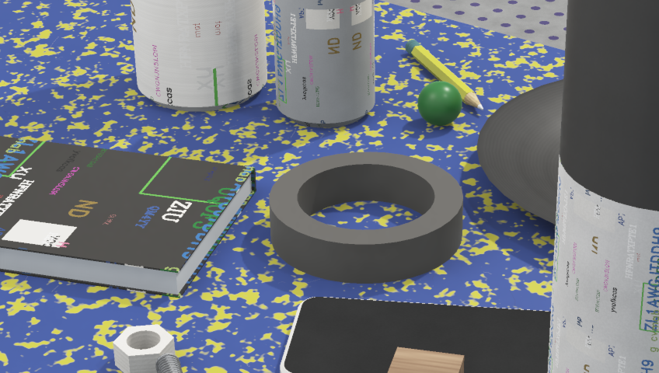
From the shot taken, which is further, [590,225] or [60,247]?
[60,247]

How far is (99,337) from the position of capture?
2.652ft

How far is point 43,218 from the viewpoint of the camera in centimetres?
88.4

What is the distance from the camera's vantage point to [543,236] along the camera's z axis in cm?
88.9

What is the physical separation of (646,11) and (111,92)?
568 mm

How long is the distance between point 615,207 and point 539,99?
0.41 m

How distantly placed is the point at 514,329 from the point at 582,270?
17.0cm

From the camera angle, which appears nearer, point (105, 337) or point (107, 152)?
point (105, 337)

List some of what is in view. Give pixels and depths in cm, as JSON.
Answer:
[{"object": "pencil", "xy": [441, 72], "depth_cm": 106.6}]

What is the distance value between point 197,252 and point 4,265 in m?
0.10

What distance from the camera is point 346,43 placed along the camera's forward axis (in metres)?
0.98

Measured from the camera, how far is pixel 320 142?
1.00 metres

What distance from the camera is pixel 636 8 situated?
1.850ft

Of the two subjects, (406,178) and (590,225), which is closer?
(590,225)

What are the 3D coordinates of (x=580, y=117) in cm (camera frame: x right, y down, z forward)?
(9.5, -2.6, 60.3)

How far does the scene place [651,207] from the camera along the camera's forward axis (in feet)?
1.95

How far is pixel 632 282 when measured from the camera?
61.2 cm

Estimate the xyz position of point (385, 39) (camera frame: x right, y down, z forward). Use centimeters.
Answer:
(3.9, -10.5, 113.9)
